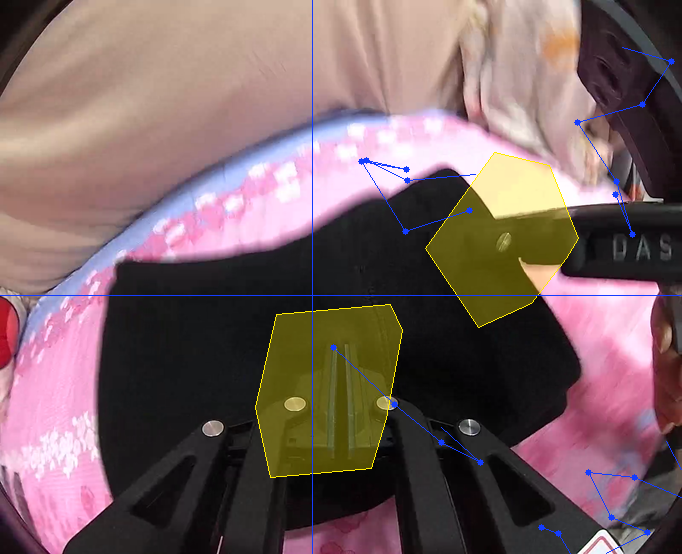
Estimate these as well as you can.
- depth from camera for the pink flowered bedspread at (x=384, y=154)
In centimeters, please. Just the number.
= 39.7
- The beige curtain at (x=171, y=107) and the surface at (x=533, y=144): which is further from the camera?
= surface at (x=533, y=144)
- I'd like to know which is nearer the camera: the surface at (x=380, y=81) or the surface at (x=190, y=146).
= surface at (x=190, y=146)
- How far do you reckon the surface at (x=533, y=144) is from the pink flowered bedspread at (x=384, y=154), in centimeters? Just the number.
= 31.7
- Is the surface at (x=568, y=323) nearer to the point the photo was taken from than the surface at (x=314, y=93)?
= yes
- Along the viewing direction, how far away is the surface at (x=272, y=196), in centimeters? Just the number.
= 35.8
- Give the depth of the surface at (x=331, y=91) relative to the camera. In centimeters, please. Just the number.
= 40.7
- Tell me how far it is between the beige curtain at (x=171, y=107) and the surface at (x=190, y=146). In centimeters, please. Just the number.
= 9.0
